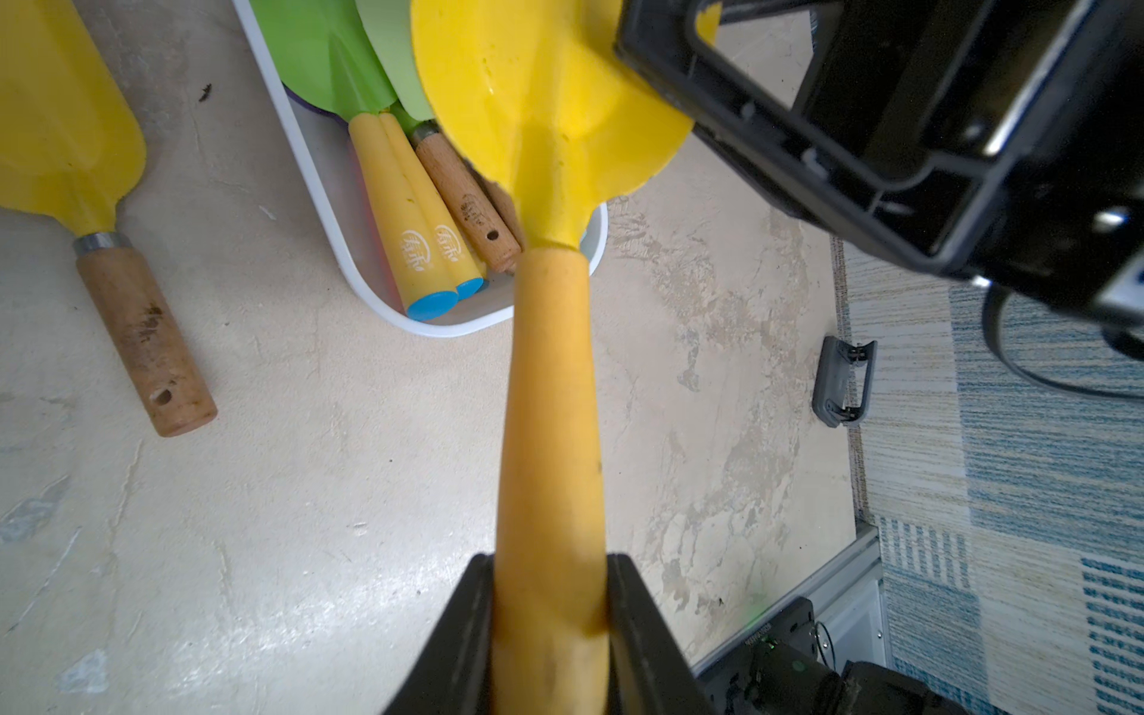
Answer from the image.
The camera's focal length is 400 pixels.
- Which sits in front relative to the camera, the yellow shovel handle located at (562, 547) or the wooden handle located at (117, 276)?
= yellow shovel handle
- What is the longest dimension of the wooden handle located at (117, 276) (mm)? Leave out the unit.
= 82
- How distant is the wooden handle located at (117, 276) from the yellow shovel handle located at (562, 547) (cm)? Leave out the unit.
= 22.0
